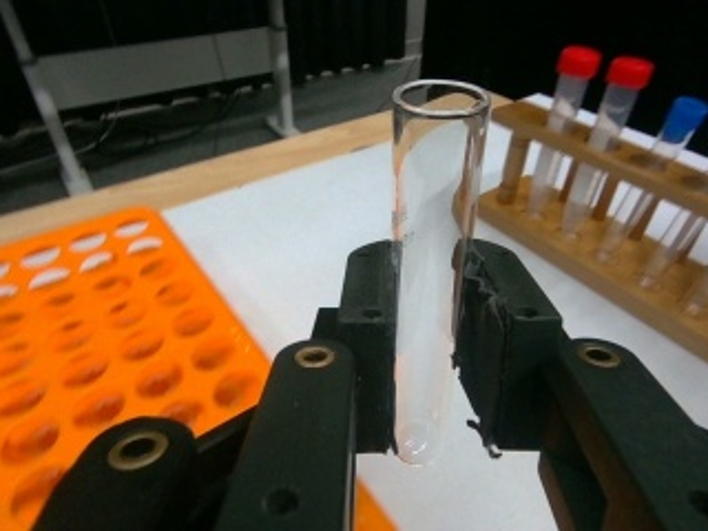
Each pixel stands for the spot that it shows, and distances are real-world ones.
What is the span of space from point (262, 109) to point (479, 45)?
109.5cm

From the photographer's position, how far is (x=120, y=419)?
180 millimetres

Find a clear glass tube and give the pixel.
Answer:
(430,255)

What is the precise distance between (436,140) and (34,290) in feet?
0.78

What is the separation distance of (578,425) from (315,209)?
326mm

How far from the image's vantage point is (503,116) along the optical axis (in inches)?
12.41

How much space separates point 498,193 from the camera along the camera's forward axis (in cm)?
35.7

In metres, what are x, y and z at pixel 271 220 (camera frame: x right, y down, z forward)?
(-0.061, -0.034, 0.364)

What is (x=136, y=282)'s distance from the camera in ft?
0.78

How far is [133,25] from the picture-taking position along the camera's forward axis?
1.69 meters

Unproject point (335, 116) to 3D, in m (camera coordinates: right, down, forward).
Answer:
(-0.075, -0.626, 2.025)

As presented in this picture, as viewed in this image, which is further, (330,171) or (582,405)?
(330,171)

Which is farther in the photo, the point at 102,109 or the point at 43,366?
the point at 102,109

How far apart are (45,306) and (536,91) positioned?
118.0 centimetres

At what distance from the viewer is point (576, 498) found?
0.06 m

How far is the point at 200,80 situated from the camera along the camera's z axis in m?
1.64

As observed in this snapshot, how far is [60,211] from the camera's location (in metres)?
0.40

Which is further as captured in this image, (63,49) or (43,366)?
(63,49)
